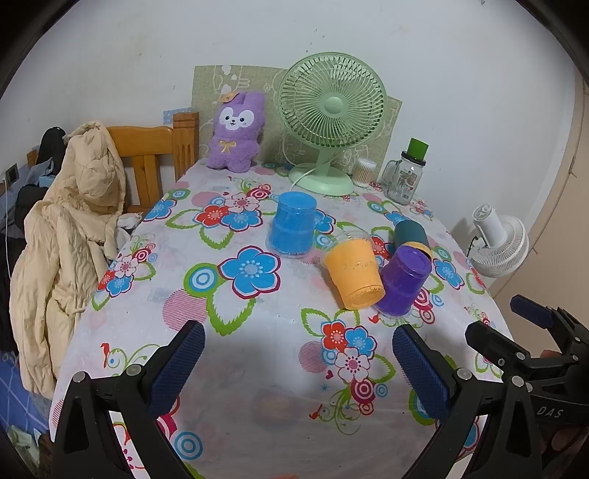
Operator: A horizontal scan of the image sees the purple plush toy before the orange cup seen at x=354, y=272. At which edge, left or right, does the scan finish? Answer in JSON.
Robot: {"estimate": "right"}
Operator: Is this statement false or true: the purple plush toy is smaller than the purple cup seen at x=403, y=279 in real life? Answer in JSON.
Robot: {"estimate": "false"}
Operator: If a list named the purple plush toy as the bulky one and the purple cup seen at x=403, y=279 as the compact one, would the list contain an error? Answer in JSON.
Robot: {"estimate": "no"}
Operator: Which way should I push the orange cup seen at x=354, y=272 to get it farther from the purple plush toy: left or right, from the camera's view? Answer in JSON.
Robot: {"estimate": "right"}
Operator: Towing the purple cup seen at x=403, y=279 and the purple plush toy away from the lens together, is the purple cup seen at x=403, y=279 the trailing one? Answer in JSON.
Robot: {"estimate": "yes"}
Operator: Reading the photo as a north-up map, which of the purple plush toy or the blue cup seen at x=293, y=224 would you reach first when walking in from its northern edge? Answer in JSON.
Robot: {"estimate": "the purple plush toy"}
